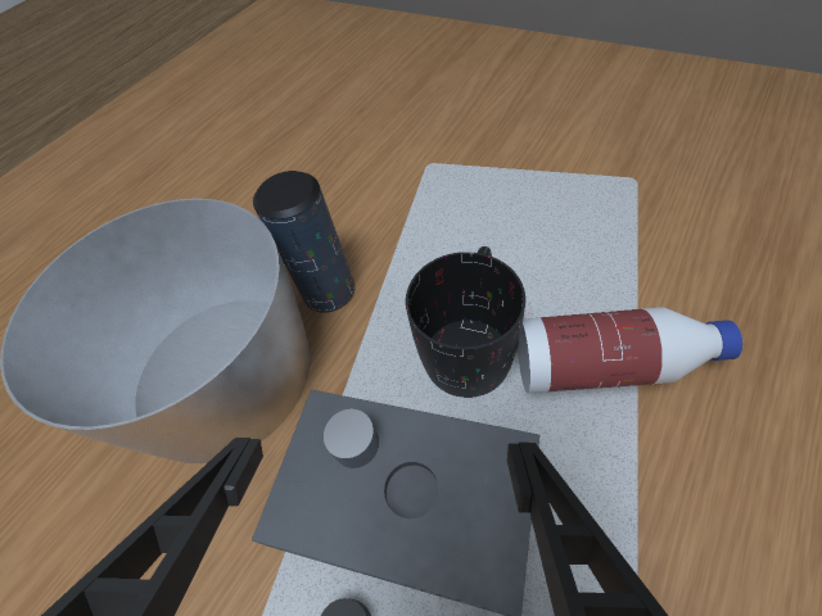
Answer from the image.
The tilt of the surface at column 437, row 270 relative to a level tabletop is 89 degrees.
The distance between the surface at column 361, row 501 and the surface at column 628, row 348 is 0.218 m.
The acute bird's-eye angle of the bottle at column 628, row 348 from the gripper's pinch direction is 3 degrees.
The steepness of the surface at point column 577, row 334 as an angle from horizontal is 1 degree.
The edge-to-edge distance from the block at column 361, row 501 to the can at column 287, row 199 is 0.091 m.
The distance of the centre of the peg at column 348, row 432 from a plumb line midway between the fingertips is 0.101 m.
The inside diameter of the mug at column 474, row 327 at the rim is 0.081 m.
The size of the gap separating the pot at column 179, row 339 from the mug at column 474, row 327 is 0.086 m.
